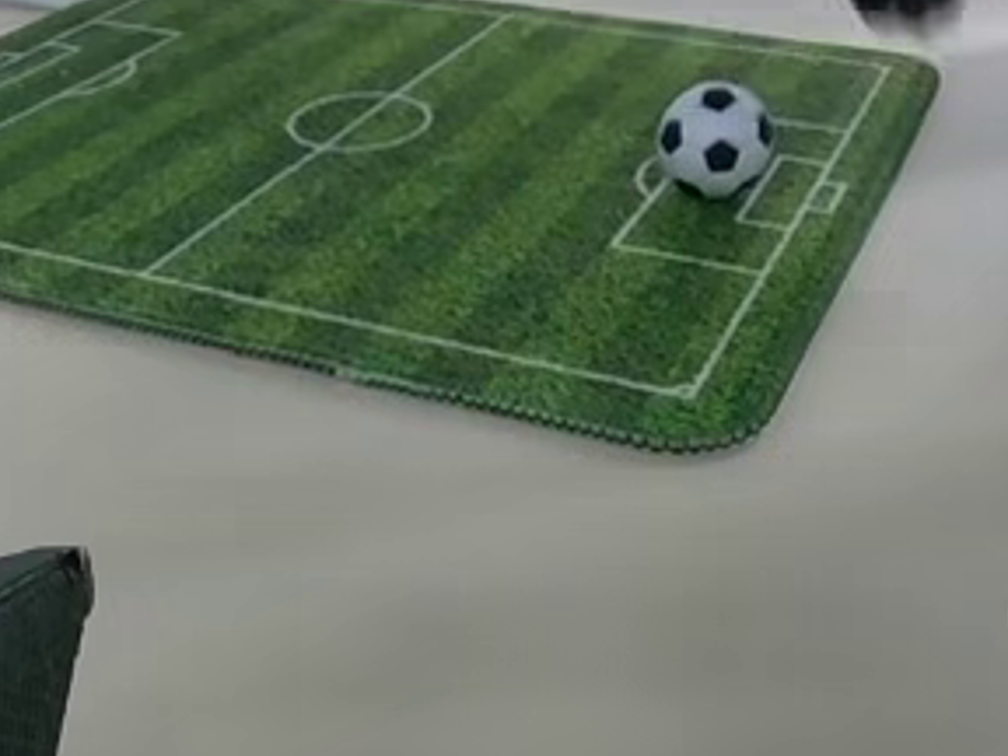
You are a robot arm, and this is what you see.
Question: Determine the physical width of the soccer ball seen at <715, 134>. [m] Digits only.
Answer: 0.022

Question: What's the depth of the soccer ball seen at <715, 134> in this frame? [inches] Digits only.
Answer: 10.8

